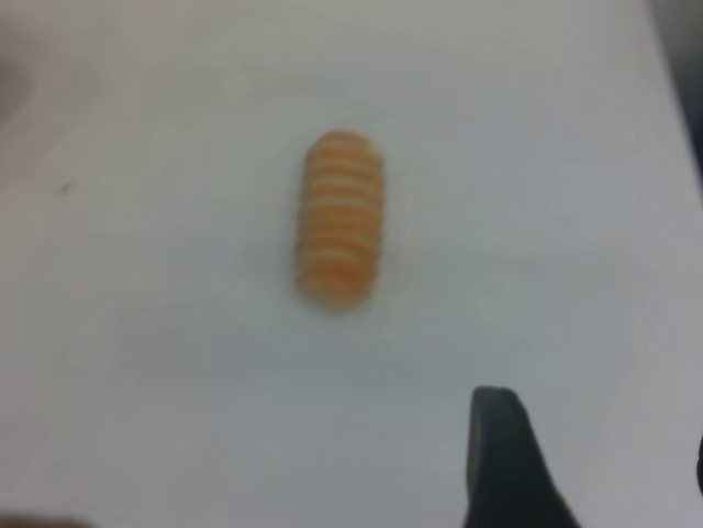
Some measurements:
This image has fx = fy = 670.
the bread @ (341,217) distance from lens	0.47 meters.
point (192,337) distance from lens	0.46 meters.
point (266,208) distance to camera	0.52 meters.
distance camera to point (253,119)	0.56 meters.
